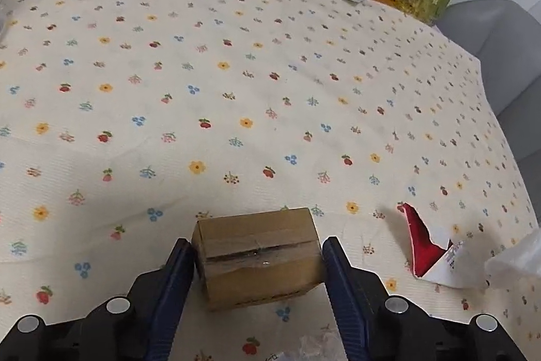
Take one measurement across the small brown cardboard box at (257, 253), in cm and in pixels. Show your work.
Physical size ≈ 3.4 cm
Opposite edges: (251, 213), (265, 303)
Apparent size = √((265 - 251)² + (303 - 213)²) = 91 px
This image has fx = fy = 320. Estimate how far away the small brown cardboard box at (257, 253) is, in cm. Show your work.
Depth = focal length · physical size / apparent size = 320 · 3.4 / 91 = 12.0 cm
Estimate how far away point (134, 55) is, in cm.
19.5
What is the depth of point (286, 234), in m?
0.12
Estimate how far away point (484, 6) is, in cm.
50.5
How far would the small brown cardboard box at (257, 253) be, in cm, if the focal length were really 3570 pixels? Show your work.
Depth = focal length · physical size / apparent size = 3570 · 3.4 / 91 = 133.4 cm
